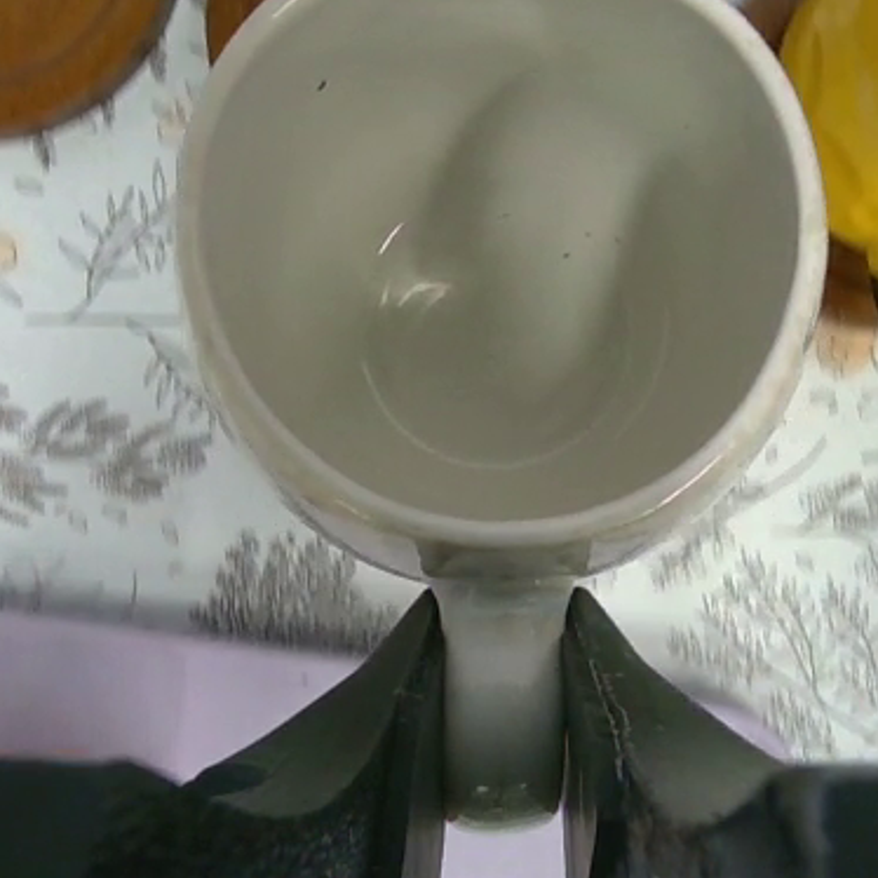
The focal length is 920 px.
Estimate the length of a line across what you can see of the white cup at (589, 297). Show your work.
Real size: about 7.5 cm
Edges: (271, 478), (817, 169)
Size in the image = sqrt((817 - 271)^2 + (478 - 169)^2) = 627 px
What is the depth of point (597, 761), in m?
0.09
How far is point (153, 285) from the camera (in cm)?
24.3
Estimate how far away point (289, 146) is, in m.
0.12
